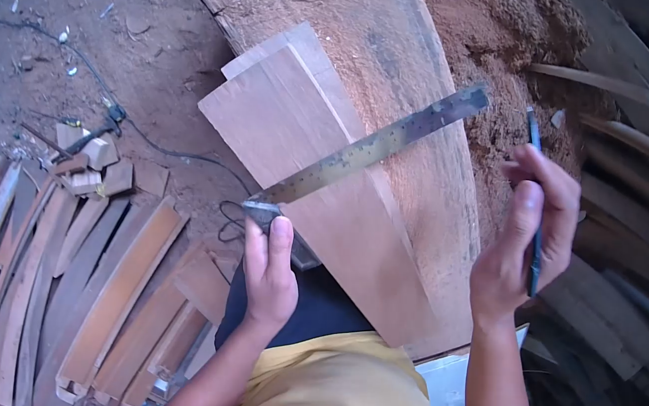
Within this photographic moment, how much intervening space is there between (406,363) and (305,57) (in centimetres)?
50.6

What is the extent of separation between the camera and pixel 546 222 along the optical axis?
0.597 ft

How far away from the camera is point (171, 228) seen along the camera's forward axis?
1.113m

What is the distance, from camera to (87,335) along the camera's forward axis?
78.7 cm

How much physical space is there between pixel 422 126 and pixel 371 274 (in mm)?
190

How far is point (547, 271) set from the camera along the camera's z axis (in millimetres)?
180

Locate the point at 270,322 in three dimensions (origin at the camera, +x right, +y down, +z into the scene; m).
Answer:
(-0.058, 0.130, 0.312)

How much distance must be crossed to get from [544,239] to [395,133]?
5.92 inches

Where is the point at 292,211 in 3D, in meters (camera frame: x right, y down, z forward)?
(-0.032, 0.008, 0.300)

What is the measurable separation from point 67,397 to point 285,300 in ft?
3.635

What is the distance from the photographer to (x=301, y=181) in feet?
0.918

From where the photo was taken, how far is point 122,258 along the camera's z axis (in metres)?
0.970

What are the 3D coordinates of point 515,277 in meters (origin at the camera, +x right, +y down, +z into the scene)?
(0.146, 0.051, 0.195)

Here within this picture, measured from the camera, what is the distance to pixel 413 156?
35.3 centimetres

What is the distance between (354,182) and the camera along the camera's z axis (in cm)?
28.5

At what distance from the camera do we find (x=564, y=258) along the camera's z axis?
0.175 metres

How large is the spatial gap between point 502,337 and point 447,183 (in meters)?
0.202
